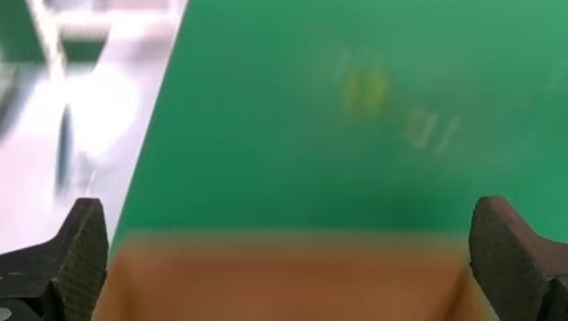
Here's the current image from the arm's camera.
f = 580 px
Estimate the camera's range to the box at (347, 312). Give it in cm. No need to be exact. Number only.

30

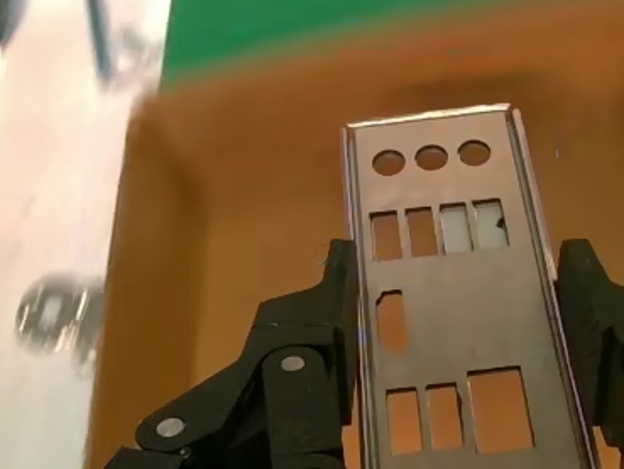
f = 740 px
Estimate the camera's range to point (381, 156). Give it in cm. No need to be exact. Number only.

18

